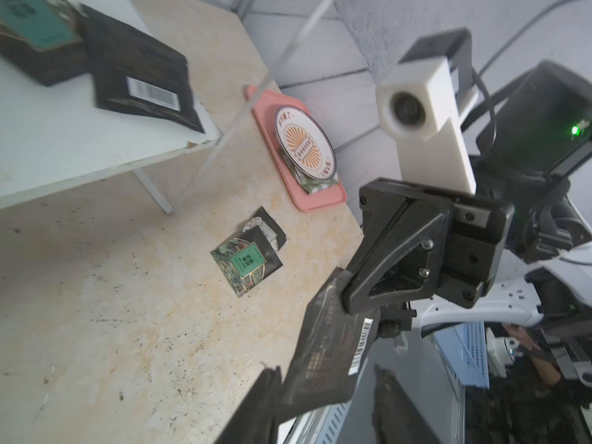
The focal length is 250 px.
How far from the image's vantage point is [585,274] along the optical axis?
287mm

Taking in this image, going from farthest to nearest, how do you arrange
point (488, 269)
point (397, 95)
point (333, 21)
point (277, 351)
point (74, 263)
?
point (333, 21) > point (277, 351) > point (74, 263) > point (488, 269) > point (397, 95)

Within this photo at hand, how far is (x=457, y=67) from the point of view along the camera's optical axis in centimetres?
11.5

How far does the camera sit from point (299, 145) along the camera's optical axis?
24.40 inches

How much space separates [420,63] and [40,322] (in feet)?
1.173

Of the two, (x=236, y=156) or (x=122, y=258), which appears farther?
(x=236, y=156)

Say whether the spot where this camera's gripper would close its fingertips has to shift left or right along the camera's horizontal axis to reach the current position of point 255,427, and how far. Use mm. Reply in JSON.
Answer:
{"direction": "left", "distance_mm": 21}

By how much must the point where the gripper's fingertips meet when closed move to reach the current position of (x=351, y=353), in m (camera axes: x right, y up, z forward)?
(0.025, -0.019, 0.053)

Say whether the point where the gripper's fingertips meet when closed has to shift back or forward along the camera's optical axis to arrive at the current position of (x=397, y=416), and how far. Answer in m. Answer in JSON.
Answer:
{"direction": "back", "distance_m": 0.029}

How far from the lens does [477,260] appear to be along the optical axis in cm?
15.1

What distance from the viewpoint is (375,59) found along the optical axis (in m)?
0.608

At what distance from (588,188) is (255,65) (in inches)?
32.97

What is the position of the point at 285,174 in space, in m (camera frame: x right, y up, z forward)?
(-0.019, 0.095, 0.557)

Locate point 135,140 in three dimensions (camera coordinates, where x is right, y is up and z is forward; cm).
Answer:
(-11.9, 5.6, 20.3)

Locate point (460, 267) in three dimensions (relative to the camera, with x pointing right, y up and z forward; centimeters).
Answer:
(11.3, -2.9, 15.8)

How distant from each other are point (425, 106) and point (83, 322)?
344 mm

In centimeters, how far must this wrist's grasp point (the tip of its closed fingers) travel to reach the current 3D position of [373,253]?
7.3

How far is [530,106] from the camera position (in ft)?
0.499

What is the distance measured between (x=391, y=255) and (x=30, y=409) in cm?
31.8

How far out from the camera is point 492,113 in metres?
0.171

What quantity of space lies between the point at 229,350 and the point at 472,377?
3.006ft

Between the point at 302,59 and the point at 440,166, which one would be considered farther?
the point at 302,59

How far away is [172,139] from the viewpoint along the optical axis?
225 millimetres

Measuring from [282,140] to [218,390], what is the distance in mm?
464

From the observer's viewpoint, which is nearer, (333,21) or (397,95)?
(397,95)

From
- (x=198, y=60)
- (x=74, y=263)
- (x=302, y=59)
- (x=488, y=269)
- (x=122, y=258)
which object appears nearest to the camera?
(x=488, y=269)

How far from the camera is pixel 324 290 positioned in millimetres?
125
